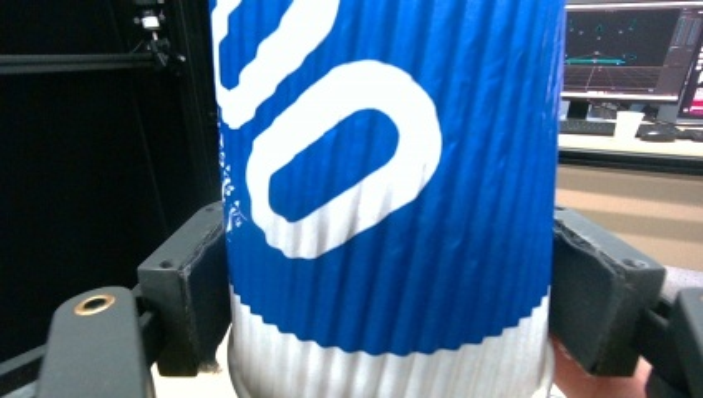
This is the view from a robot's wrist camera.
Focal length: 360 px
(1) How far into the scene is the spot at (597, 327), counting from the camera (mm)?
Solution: 67 mm
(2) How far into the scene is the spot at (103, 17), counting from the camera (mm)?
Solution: 999 mm
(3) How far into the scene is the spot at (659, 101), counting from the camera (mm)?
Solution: 1378 mm
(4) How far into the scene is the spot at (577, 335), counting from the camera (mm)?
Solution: 73 mm
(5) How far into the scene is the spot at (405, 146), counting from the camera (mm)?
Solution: 50 mm
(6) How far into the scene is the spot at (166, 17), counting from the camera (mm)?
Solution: 1087 mm
